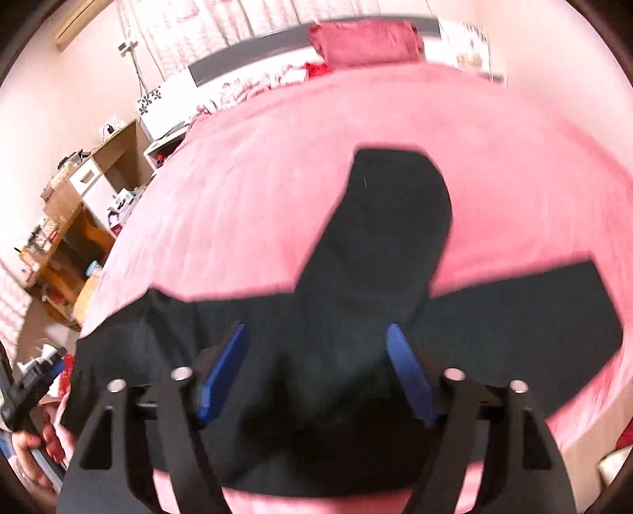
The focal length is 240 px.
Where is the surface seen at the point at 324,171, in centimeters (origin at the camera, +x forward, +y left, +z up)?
(39.0, -1.2, 15.4)

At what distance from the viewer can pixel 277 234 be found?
0.322 meters

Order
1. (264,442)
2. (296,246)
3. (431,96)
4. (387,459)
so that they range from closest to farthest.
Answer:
(387,459)
(264,442)
(296,246)
(431,96)

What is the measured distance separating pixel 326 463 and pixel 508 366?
0.584 ft

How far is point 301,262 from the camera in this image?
0.284 m

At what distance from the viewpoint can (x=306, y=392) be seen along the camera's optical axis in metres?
0.185

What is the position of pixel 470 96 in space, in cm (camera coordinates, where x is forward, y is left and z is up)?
(56.0, -52.0, 56.9)

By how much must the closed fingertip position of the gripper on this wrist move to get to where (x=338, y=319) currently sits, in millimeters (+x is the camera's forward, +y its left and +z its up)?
(91, -18, -15)

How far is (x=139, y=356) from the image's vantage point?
0.252 m

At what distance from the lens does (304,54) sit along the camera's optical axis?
119.2cm

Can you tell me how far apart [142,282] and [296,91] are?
3.387ft

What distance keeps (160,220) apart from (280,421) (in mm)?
487

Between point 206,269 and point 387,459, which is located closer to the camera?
point 387,459

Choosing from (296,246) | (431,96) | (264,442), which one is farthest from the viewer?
(431,96)

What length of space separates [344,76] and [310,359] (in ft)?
4.232

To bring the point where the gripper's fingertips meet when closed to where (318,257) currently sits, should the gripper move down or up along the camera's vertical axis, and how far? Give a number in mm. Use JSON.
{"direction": "up", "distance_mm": 43}

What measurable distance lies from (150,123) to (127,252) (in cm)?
166.0

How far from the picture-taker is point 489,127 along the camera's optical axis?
0.401 meters

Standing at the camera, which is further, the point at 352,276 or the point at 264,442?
the point at 352,276

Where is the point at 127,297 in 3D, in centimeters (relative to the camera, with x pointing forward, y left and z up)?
(33.9, 34.2, -6.2)

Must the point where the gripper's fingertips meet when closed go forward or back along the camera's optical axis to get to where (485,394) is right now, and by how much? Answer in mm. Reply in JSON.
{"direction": "back", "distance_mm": 70}

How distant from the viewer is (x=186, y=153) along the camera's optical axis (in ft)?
2.426

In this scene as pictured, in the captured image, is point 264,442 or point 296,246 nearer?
point 264,442

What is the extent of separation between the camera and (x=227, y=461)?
0.152 meters

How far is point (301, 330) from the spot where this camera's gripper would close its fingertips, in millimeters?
103

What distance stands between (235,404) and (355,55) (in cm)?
175.0

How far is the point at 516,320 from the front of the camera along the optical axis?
6.94 inches
